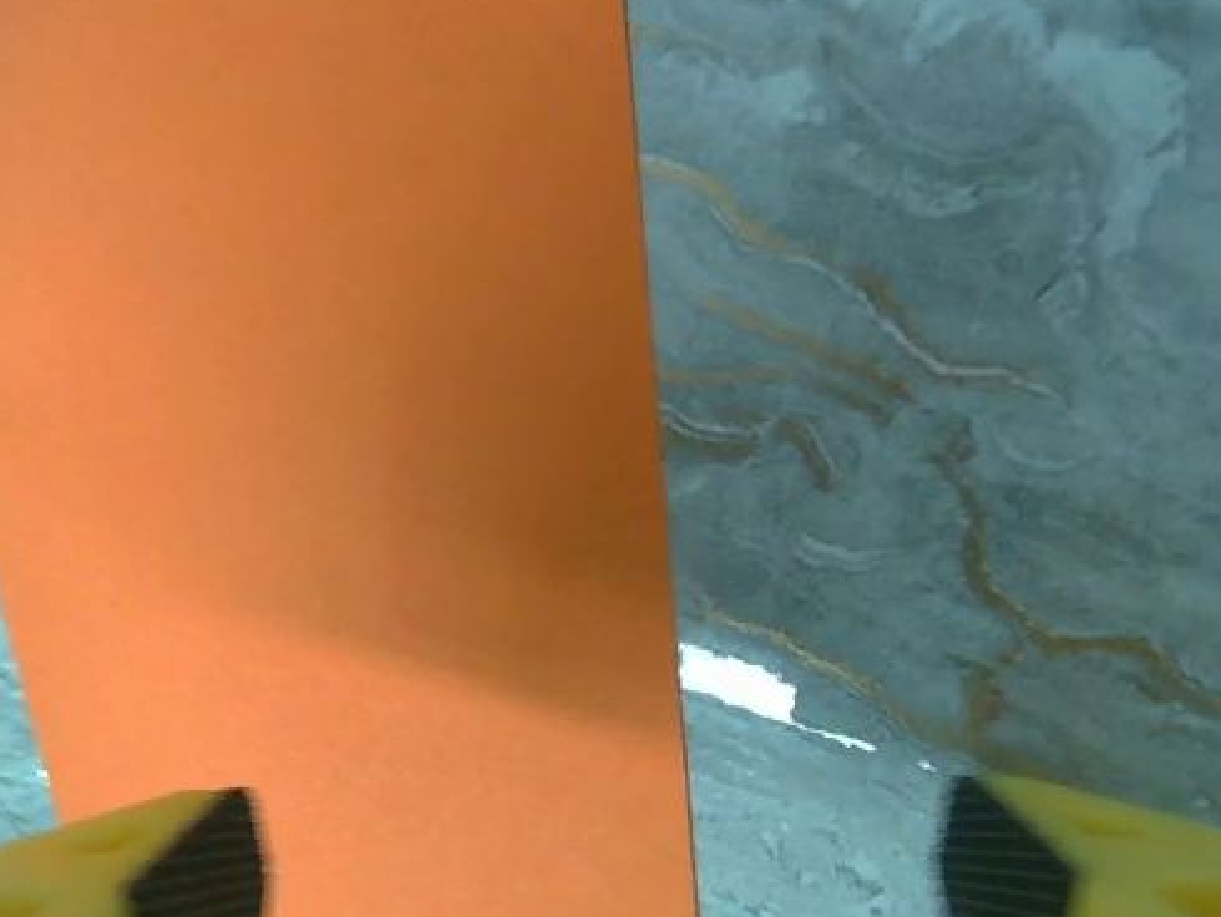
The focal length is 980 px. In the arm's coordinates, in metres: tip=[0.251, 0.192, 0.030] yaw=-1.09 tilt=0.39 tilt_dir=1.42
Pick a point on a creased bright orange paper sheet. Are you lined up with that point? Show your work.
Creased bright orange paper sheet: at (265, 160)
Going straight down, the gripper lands at: (653, 737)
Offset right in the image ≈ -0.044 m
Offset up in the image ≈ 0.065 m
Image right, in the arm's axes = (cos(yaw), sin(yaw)) = (cos(-1.09), sin(-1.09)) = (0.462, -0.887)
Image up, in the arm's axes = (-sin(yaw), cos(yaw)) = (0.887, 0.462)
Move = offset right * image right + offset up * image up = -0.044 * (0.462, -0.887) + 0.065 * (0.887, 0.462) = (0.037, 0.069) m
New position = tip + move = (0.251, 0.192) + (0.037, 0.069) = (0.288, 0.261) m
Length of the move = sqrt(0.037^2 + 0.069^2) = 0.078 m
Lined up (within 0.02 m)? 0.078 >= 0.02, so no
